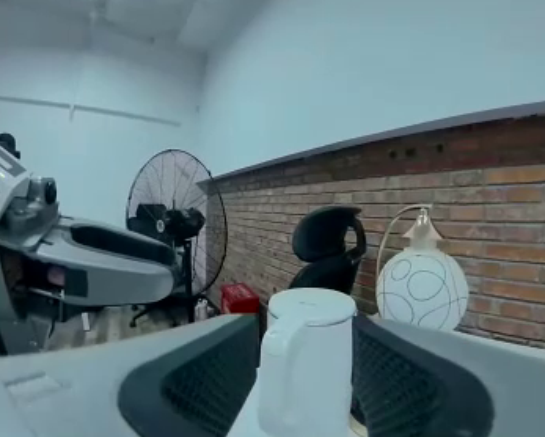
When the spot at (280, 321) and the spot at (129, 98) are compared by distance to the camera, the closer is the spot at (280, 321).
Along the camera's viewing axis, the spot at (294, 3) is 1.2 m out.
The estimated distance from the spot at (362, 41) to the spot at (245, 13) is 1.8 m.
The camera sees the spot at (362, 41) at a depth of 0.8 m.
The estimated depth of the spot at (245, 13) from the camera is 1.9 m.
Of the spot at (234, 156) and the spot at (148, 324), the one with the larger depth is the spot at (148, 324).
The estimated distance from the spot at (294, 3) to the spot at (129, 98) is 2.1 m.
